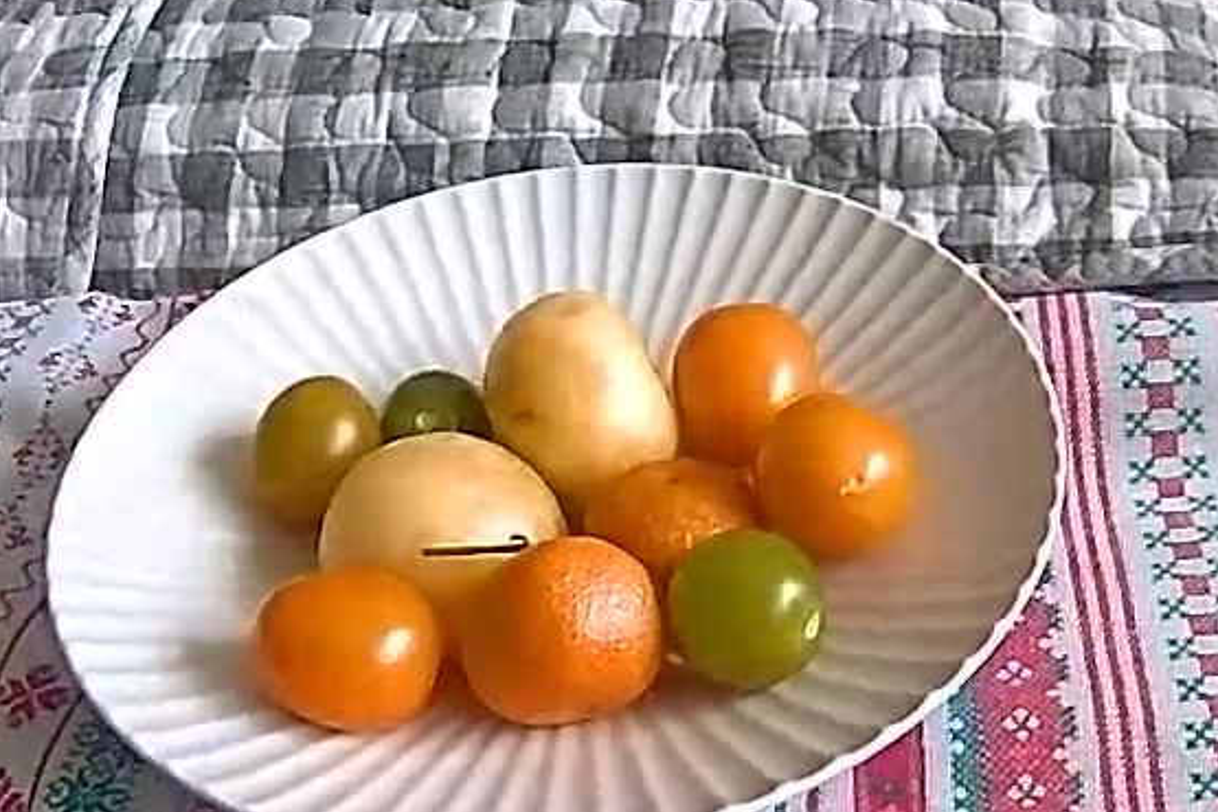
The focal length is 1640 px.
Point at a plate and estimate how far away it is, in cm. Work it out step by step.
Position in the image: (141, 626)
Edge pixels: (62, 647), (1050, 383)
Span in pixels = sqrt((1050 - 62)^2 + (647 - 383)^2) = 1023 px
True span ≈ 20.5 cm
Distance = focal length * true span / span in pixels = 1640 * 20.5 / 1023 = 32.9 cm
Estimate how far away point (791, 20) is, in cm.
42.4
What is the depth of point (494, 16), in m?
0.452
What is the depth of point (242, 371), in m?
0.386
